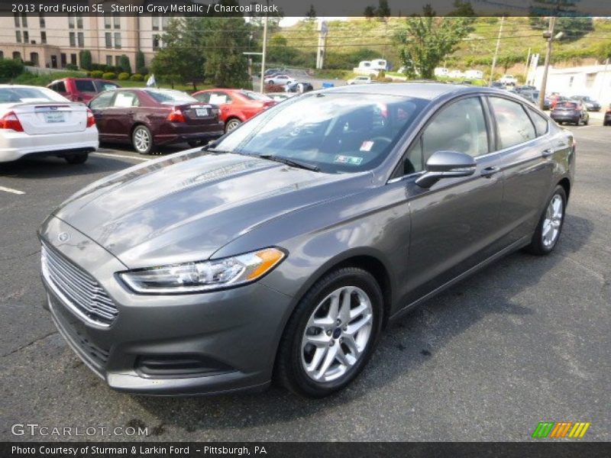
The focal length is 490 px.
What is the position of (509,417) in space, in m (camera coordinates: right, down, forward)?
(1.04, 0.96, 2.51)

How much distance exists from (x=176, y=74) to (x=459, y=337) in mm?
58514

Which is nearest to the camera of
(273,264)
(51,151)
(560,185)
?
(273,264)

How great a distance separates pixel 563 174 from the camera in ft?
15.3

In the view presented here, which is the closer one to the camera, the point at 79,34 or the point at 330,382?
the point at 330,382

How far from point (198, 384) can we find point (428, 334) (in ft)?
5.62

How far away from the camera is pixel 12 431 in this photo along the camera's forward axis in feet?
7.49

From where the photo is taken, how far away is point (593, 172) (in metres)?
10.5

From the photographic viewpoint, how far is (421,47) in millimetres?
40625

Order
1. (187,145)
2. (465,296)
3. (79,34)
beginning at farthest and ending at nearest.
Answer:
(79,34)
(187,145)
(465,296)

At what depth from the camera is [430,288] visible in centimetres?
313

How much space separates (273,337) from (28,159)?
8.09 metres

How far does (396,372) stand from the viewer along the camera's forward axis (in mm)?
2848

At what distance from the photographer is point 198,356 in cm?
211

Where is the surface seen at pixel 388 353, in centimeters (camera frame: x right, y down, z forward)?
(51, 77, 303)

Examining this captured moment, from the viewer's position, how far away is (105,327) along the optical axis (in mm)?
2145

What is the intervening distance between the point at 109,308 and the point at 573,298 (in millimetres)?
3517

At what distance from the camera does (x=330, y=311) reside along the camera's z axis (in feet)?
8.17

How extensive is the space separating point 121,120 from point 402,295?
9165 millimetres

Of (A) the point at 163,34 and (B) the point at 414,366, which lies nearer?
(B) the point at 414,366

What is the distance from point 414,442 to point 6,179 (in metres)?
7.36

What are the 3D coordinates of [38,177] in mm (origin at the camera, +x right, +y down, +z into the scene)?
(-4170, -805, 7668)

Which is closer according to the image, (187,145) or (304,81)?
(187,145)
